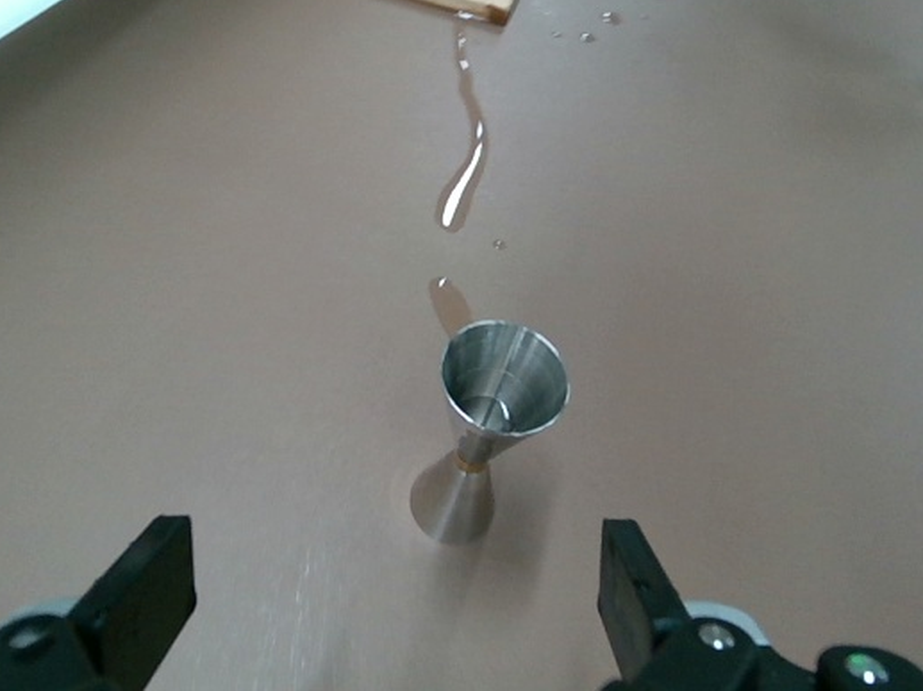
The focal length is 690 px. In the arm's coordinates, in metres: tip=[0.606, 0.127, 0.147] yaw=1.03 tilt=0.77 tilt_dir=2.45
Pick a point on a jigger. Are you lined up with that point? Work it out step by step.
Jigger: pixel (502, 374)
Where the gripper would land, going straight down: (368, 651)
Error right in the image ≈ 0.045 m
Error up in the image ≈ 0.085 m
Image right, in the arm's axes = (cos(yaw), sin(yaw)) = (cos(1.03), sin(1.03)) = (0.515, 0.857)
Image up, in the arm's axes = (-sin(yaw), cos(yaw)) = (-0.857, 0.515)
Move = error right * image right + error up * image up = 0.045 * (0.515, 0.857) + 0.085 * (-0.857, 0.515) = (-0.050, 0.082) m
New position = tip + move = (0.606, 0.127) + (-0.050, 0.082) = (0.556, 0.209) m
Length of the move = sqrt((-0.050)^2 + 0.082^2) = 0.096 m
Lined up (within 0.02 m)? 0.096 >= 0.02, so no
